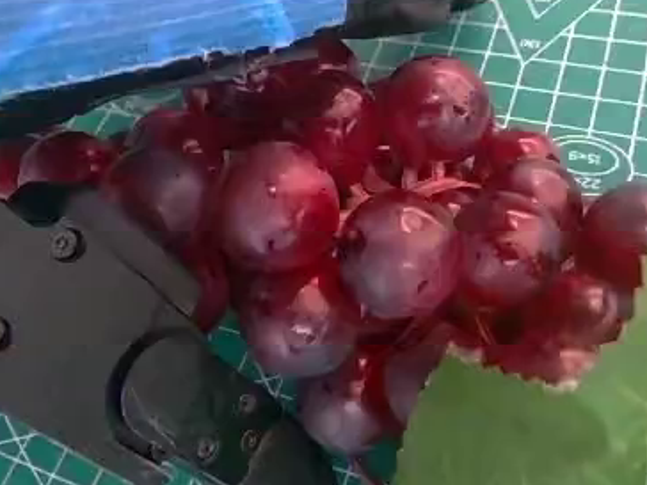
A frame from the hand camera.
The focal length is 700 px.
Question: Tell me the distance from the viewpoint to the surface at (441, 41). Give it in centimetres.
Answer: 17.8

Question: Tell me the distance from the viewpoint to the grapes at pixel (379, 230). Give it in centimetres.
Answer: 10.8

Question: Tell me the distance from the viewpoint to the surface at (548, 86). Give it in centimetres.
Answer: 16.4

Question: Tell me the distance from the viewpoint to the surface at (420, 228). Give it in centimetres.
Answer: 10.7

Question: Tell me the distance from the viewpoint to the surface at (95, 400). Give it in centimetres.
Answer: 8.7

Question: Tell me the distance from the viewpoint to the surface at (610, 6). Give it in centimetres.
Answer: 17.3

